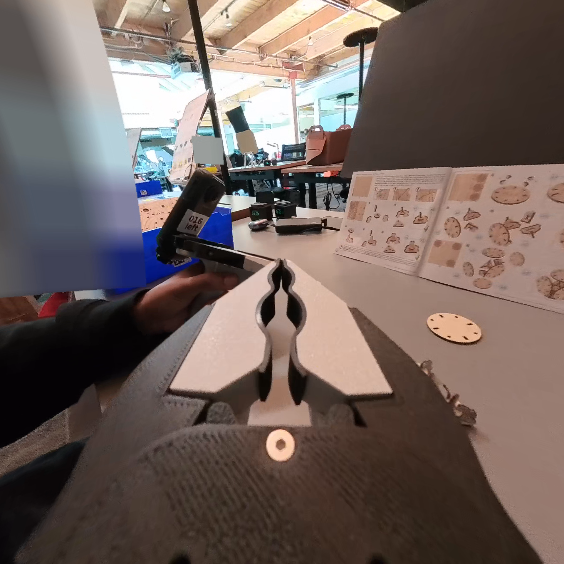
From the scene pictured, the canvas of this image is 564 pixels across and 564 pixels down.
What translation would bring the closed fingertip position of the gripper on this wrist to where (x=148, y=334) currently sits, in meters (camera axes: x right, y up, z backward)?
(-0.159, -0.077, -0.129)

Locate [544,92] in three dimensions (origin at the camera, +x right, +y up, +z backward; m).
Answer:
(0.330, 0.239, -0.298)

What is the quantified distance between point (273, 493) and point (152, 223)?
2.181ft

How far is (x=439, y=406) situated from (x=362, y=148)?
52.8 cm

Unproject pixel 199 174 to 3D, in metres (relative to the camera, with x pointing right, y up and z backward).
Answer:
(-0.097, 0.126, -0.278)

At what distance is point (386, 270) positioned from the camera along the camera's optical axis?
426mm

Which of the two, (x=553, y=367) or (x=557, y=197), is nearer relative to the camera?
(x=553, y=367)

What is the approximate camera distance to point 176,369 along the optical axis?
7.0cm

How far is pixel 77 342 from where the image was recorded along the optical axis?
0.856ft

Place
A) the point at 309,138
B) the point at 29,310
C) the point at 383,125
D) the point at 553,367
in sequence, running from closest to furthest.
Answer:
the point at 553,367, the point at 383,125, the point at 29,310, the point at 309,138

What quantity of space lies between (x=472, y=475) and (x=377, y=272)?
1.316 ft

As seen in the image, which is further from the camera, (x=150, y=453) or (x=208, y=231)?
(x=208, y=231)

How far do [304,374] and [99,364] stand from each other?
301mm

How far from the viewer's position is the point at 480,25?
0.344 meters

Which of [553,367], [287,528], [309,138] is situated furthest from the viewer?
[309,138]

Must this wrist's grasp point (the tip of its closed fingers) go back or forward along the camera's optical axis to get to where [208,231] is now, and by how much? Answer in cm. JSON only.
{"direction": "forward", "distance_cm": 37.3}

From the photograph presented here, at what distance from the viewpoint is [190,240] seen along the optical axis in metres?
0.264

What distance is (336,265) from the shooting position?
18.36 inches

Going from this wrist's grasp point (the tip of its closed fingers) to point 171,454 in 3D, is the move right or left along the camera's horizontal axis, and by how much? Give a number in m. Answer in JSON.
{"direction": "left", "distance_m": 0.023}

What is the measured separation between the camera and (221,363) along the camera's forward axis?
0.235ft

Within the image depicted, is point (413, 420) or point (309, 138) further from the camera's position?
point (309, 138)

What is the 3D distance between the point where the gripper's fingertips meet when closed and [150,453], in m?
0.118

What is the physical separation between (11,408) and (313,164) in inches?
98.41

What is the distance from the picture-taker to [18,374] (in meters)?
0.253

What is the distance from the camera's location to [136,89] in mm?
4893

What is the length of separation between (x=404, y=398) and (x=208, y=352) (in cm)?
5.8

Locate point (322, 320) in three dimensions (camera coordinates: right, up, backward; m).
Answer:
(0.015, -0.014, -0.088)
